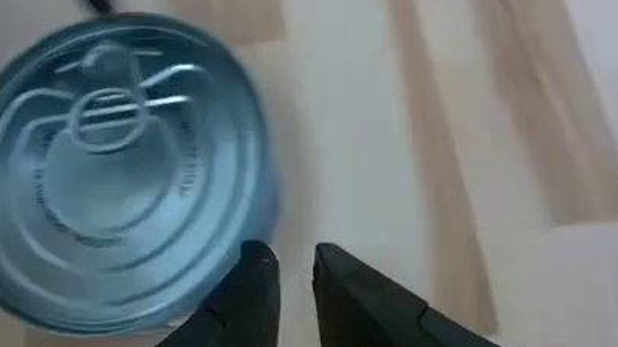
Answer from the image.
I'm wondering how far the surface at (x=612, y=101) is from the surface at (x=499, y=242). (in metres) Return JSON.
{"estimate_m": 0.054}

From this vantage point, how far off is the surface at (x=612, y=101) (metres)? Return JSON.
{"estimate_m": 0.155}

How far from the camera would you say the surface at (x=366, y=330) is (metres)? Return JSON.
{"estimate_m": 0.073}

